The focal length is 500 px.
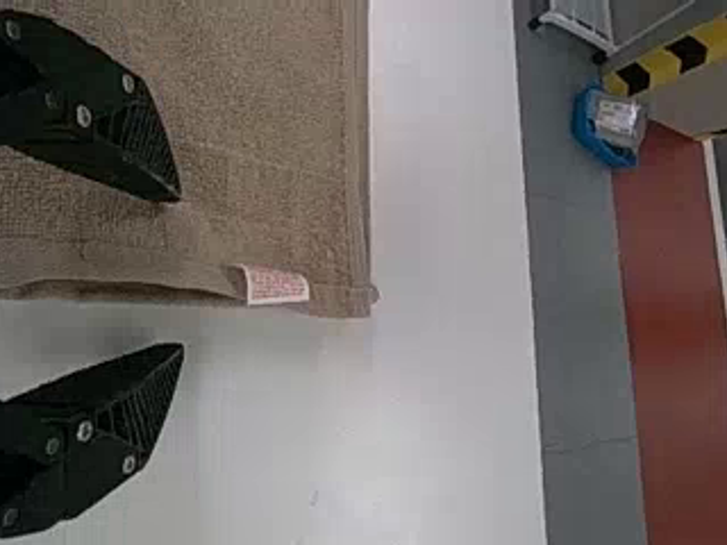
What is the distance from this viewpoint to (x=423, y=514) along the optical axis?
0.840 feet

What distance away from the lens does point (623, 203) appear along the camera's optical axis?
1945mm

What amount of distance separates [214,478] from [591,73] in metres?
2.201

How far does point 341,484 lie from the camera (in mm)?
234

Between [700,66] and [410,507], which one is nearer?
[410,507]

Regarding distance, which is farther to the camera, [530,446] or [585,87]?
[585,87]

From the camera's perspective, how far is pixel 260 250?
21.8cm

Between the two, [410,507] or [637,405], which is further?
[637,405]

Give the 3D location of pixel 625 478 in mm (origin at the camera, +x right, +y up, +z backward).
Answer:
(893, -701, -1683)

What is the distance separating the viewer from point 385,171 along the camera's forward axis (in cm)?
27.8

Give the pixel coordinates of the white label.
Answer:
[278, 284]

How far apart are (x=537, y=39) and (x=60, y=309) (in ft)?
6.499

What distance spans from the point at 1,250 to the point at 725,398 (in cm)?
270.7

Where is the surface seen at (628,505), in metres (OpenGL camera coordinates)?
(0.892, -0.786, -1.665)

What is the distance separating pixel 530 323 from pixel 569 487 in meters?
1.446

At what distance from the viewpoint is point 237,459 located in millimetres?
210

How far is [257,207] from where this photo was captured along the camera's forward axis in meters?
0.221

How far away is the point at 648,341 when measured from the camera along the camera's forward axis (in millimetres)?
1892
